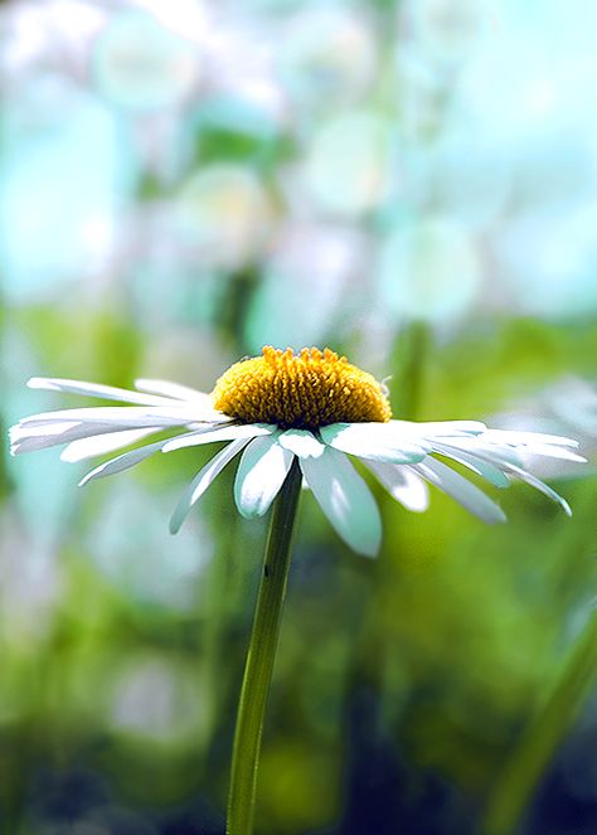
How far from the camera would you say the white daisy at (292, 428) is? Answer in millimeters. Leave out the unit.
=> 128
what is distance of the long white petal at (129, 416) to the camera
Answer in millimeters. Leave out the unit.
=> 127
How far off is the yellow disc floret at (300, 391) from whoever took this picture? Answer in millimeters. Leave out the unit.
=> 131
